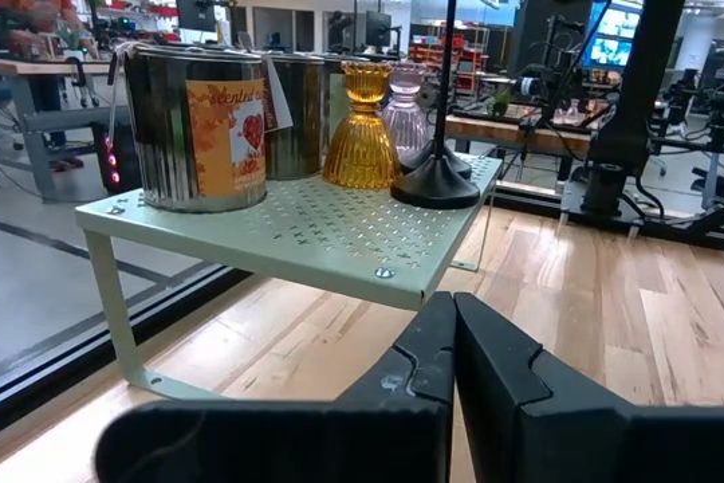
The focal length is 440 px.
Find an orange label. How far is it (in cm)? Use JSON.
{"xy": [224, 102], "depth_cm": 24.7}
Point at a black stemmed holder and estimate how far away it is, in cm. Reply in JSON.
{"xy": [432, 188], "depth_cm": 30.8}
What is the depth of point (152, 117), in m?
0.24
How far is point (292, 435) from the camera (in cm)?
3.5
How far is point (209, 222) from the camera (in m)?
0.25
